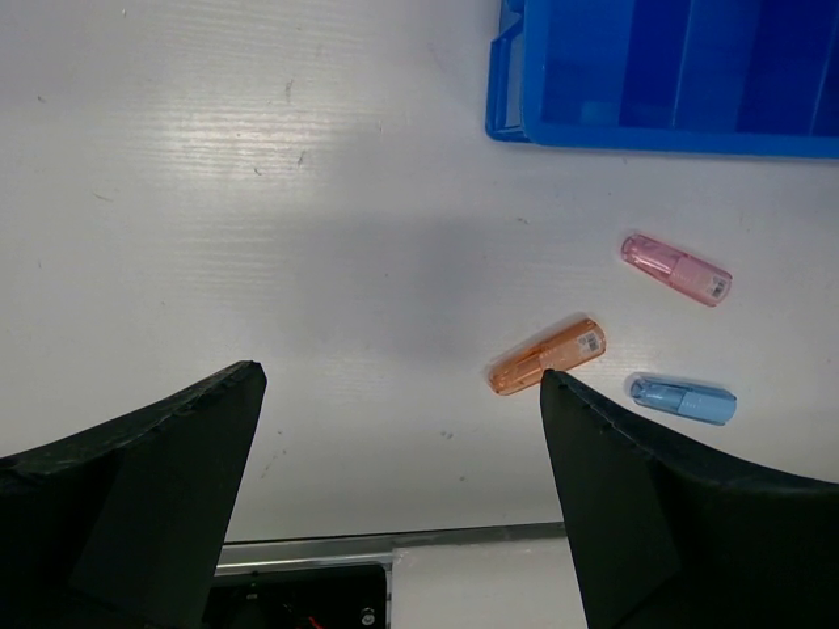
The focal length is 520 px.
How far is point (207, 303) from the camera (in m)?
0.32
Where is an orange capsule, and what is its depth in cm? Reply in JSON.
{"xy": [578, 343], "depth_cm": 35.4}
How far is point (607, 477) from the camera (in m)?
0.10
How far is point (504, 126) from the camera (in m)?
0.29
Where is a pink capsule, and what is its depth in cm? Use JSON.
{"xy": [674, 267], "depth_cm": 34.9}
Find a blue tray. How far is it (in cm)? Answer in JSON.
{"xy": [736, 77], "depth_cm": 32.2}
